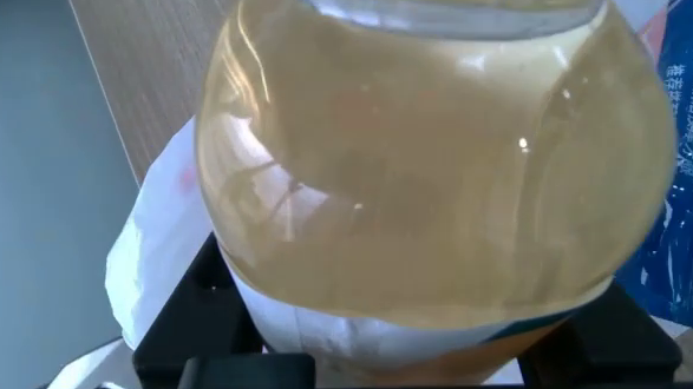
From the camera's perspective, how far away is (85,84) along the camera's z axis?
1096mm

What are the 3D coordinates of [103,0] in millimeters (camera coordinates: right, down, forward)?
(-210, -168, 325)

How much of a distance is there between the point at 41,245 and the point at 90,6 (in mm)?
866

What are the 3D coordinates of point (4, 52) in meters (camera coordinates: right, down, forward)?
(-1.053, -0.438, 1.157)

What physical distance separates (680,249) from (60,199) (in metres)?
1.20

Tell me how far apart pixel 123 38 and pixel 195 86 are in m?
0.08

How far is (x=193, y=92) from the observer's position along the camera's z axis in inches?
11.35

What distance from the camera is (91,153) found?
1021mm

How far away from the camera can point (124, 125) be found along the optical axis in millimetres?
282

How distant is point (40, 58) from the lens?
1142 millimetres

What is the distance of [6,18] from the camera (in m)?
1.21

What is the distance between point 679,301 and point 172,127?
0.946 feet

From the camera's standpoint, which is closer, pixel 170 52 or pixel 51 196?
pixel 170 52

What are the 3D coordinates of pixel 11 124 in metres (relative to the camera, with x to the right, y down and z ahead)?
(-0.948, -0.199, 1.065)

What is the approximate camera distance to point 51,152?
3.372 feet

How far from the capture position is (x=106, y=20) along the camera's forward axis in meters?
0.32

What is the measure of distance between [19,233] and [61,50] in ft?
1.90

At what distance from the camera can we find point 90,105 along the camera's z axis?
1075mm

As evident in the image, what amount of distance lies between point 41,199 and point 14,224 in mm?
85

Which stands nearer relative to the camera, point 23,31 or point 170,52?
point 170,52

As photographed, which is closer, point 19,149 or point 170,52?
point 170,52
